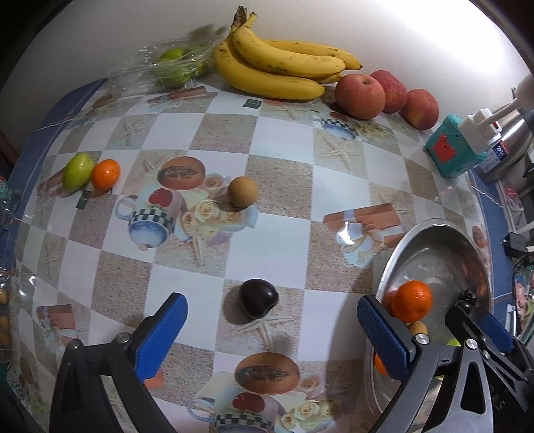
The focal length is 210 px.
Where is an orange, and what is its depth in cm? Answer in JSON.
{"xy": [412, 301], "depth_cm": 13.6}
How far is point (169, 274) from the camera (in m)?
0.156
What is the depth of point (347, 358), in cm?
14.7
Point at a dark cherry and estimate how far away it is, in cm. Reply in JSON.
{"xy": [258, 296], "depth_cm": 13.8}
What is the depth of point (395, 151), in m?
0.229
